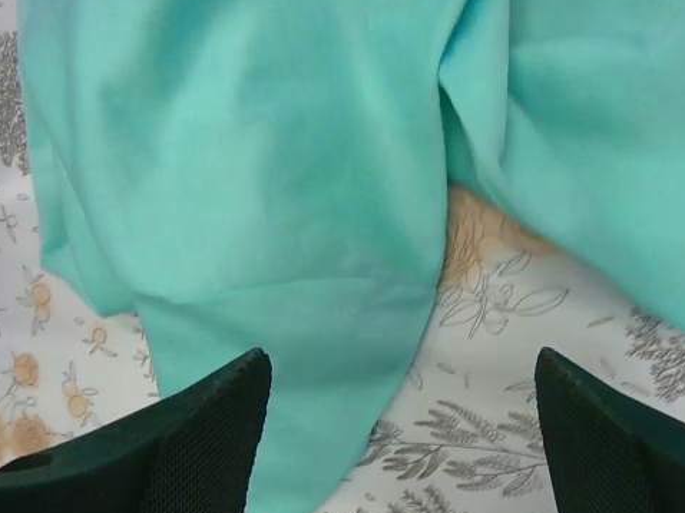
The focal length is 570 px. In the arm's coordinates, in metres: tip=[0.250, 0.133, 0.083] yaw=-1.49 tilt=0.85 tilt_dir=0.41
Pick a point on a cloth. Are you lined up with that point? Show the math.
Cloth: at (257, 99)
Spot straight below the gripper: (467, 324)
Gap right in the image ≈ -0.058 m
Gap up in the image ≈ 0.077 m
Image right, in the arm's axes = (cos(yaw), sin(yaw)) = (cos(-1.49), sin(-1.49)) = (0.081, -0.997)
Image up, in the arm's axes = (-sin(yaw), cos(yaw)) = (0.997, 0.081)
Move = gap right × image right + gap up × image up = -0.058 × (0.081, -0.997) + 0.077 × (0.997, 0.081) = (0.072, 0.064) m
Goal = tip + move = (0.250, 0.133) + (0.072, 0.064) = (0.322, 0.197) m
Length of the move = √(0.072² + 0.064²) = 0.096 m
Lined up (within 0.02 m)? 0.096 ≥ 0.02, so no
